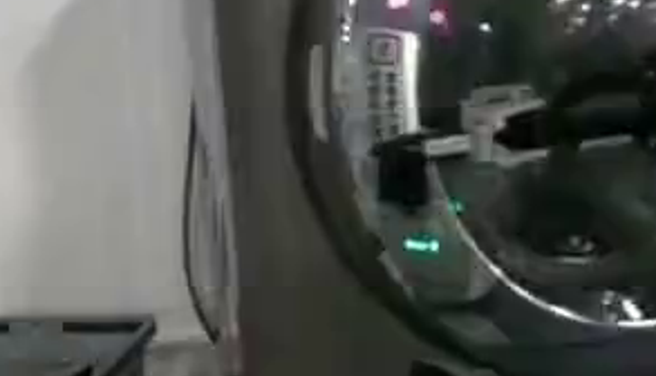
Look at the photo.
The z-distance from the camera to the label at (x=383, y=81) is 62.7 cm.
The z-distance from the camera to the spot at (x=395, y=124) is 63.0 cm.
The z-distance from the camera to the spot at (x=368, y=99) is 62.9 cm.
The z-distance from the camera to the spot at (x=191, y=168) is 125.9 cm.
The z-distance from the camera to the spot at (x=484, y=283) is 65.3 cm.
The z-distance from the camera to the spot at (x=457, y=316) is 66.9 cm.
